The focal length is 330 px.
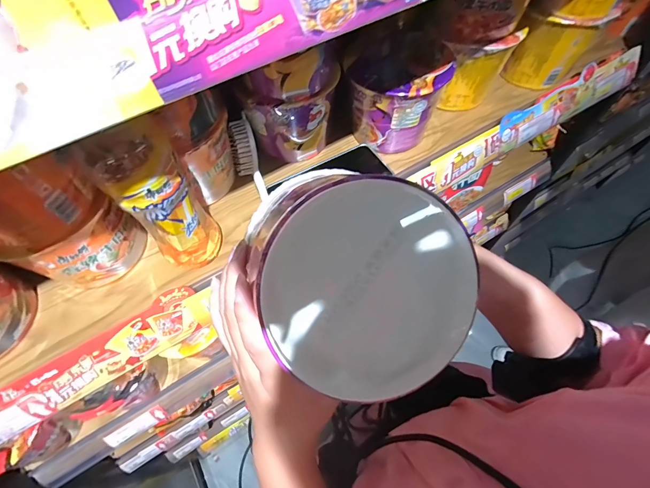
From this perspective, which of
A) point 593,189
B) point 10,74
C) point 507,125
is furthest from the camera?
point 593,189

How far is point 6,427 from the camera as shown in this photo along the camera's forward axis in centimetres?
33.5

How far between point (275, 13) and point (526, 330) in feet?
1.006

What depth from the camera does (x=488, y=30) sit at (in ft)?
1.314

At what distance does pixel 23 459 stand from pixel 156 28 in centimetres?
58.7

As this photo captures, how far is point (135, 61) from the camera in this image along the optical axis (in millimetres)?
157

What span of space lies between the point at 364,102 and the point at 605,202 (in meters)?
1.703

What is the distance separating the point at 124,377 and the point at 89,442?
0.193 m

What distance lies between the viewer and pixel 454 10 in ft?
1.284

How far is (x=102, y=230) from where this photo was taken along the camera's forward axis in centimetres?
32.6

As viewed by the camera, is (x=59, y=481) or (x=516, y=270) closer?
(x=516, y=270)

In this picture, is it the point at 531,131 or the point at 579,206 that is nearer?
the point at 531,131

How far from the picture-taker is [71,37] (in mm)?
142

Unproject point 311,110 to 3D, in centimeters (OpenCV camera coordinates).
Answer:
(-1.6, -15.7, 38.9)

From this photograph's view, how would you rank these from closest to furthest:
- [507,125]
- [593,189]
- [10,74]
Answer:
[10,74] < [507,125] < [593,189]

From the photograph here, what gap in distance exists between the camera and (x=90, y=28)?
0.144m

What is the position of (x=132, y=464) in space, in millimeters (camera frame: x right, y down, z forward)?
(-414, 475, 708)

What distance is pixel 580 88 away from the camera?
51.6 cm

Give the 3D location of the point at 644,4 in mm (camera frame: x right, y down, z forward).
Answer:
(511, -382, 525)

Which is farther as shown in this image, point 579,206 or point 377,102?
point 579,206

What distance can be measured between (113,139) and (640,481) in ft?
1.369

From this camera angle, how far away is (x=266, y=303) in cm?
14.9

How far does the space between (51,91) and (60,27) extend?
1.08 inches
